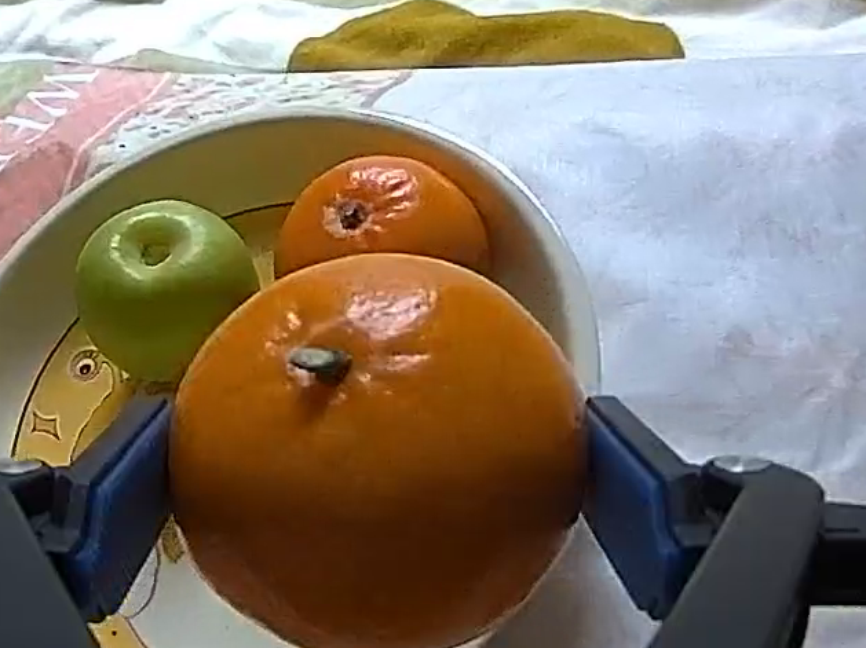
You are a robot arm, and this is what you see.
The span of the large round orange near column 380, row 429 from edge to edge is 5 centimeters.
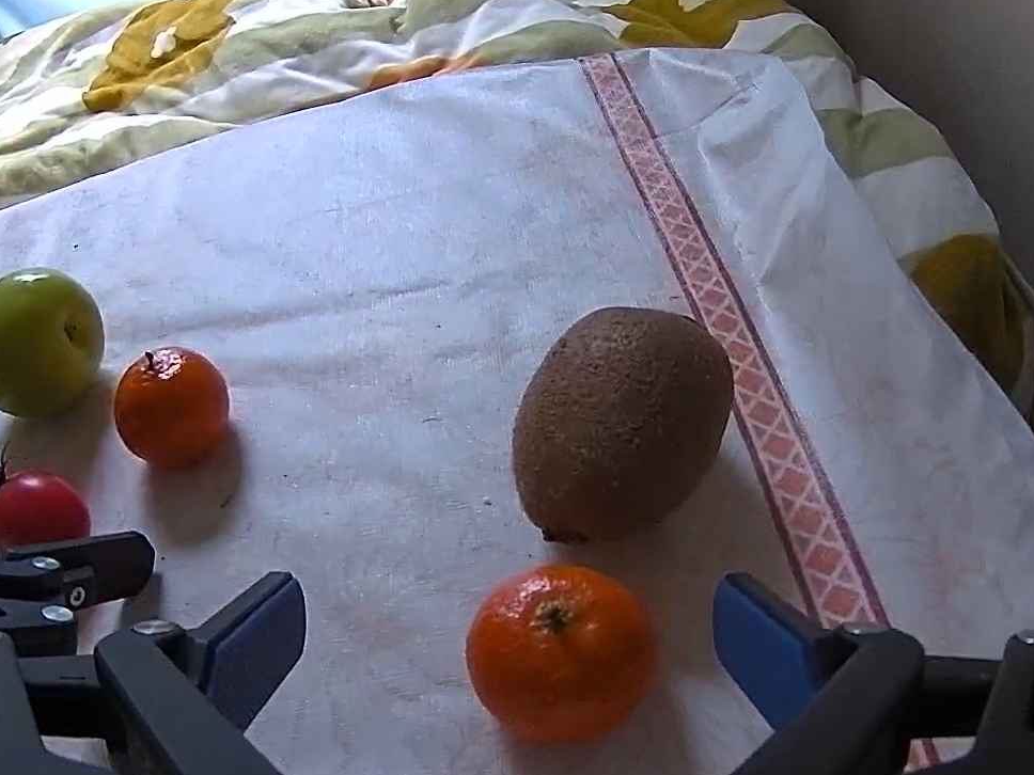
The span of the kiwi near column 625, row 408 from edge to edge is 5 centimeters.
